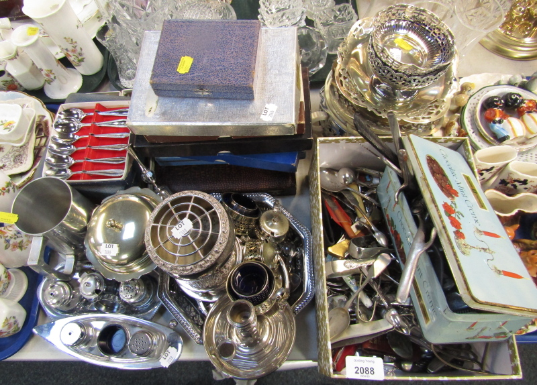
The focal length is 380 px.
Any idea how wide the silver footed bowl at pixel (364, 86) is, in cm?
The estimated width of the silver footed bowl at pixel (364, 86) is 16.8 centimetres.
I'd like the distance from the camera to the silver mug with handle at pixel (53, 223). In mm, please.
Relative to the camera, the silver mug with handle at pixel (53, 223) sits at a depth of 554 millimetres.
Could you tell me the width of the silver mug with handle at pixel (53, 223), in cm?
The silver mug with handle at pixel (53, 223) is approximately 10.4 centimetres in width.
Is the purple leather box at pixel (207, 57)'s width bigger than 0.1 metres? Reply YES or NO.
YES
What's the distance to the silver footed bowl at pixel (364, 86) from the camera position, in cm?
The distance between the lens and the silver footed bowl at pixel (364, 86) is 53.7 centimetres.
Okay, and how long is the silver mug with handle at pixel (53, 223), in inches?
A ruler laid along the silver mug with handle at pixel (53, 223) would read about 5.8 inches.
